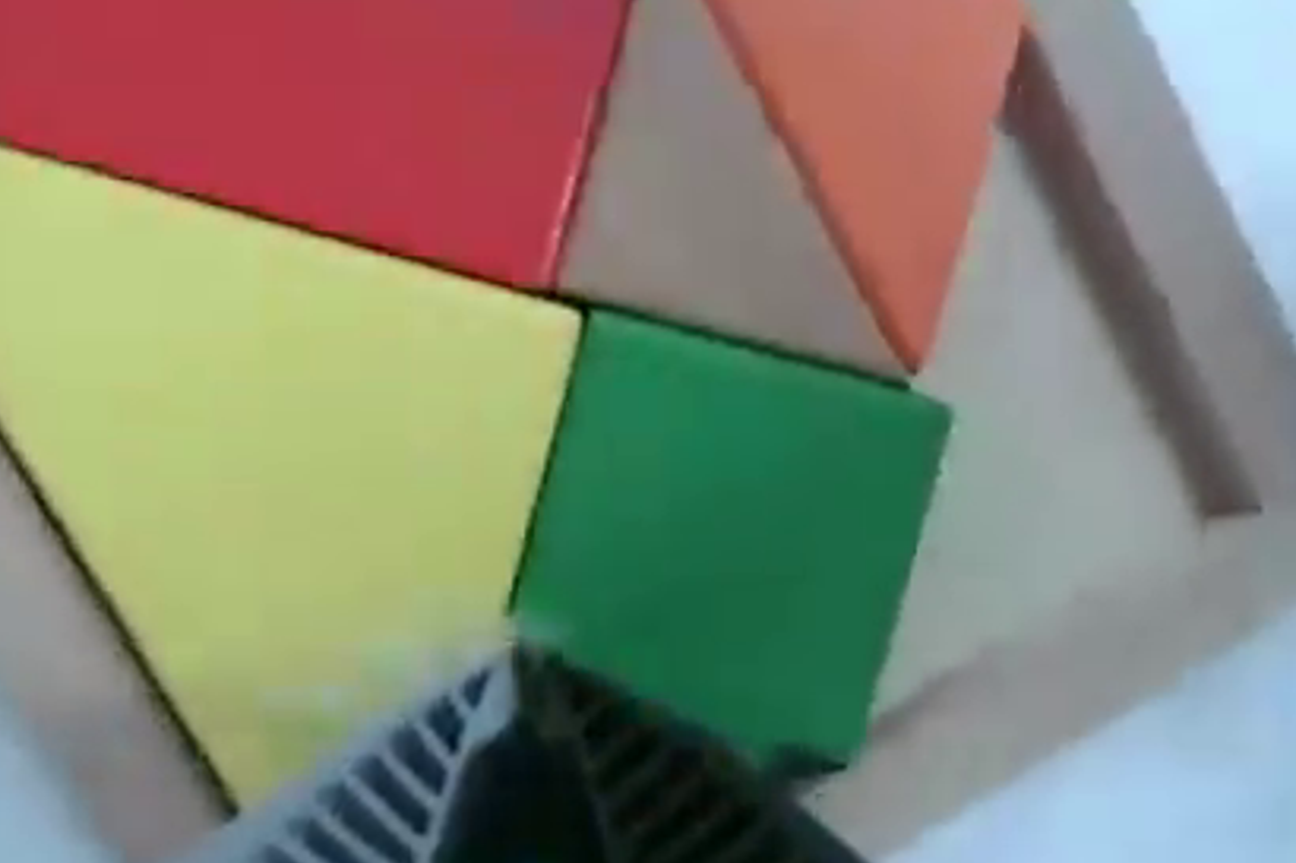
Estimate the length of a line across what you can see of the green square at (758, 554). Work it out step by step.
True span ≈ 3.3 cm
Opposite edges: (541, 493), (903, 595)
Span in the image = sqrt((903 - 541)^2 + (595 - 493)^2) = 376 px
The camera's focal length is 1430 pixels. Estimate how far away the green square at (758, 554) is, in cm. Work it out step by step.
Depth = focal length * true span / span in the image = 1430 * 3.3 / 376 = 12.6 cm
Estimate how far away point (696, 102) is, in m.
0.123
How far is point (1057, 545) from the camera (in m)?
0.134
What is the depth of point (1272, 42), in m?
0.128
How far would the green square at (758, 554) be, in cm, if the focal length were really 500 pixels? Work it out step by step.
Depth = focal length * true span / span in the image = 500 * 3.3 / 376 = 4.4 cm
